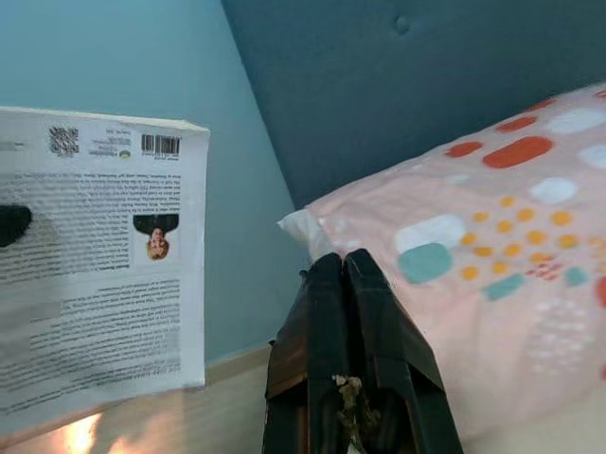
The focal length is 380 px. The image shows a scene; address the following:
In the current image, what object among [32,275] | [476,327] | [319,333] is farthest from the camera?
[476,327]

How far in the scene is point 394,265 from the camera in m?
0.410

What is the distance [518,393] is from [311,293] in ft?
1.243

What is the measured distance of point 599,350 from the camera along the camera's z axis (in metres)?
0.353

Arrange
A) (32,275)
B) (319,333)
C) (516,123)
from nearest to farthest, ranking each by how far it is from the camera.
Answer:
(319,333) → (32,275) → (516,123)

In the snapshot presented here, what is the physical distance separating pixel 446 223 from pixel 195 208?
0.277 metres

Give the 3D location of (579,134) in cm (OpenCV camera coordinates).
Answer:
(32.0, -9.8, 43.9)

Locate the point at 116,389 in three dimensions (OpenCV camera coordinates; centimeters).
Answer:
(-11.9, 10.9, 24.7)

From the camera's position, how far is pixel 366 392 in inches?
2.52

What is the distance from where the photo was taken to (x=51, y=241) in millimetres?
217

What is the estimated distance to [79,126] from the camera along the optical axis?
0.216m

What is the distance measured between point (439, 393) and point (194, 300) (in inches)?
8.86

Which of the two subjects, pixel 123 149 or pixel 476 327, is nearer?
pixel 123 149

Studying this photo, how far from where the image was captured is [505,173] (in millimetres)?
435

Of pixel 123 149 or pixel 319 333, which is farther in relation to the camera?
pixel 123 149

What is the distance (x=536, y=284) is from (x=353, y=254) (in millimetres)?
327

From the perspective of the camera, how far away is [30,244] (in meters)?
0.212

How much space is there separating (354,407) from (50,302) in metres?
0.221

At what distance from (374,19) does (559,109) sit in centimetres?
28.3

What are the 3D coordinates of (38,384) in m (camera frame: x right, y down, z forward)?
(-0.153, 0.096, 0.224)

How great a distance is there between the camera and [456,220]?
16.21 inches

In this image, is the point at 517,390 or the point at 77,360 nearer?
the point at 77,360

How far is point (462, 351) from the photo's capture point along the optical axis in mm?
355
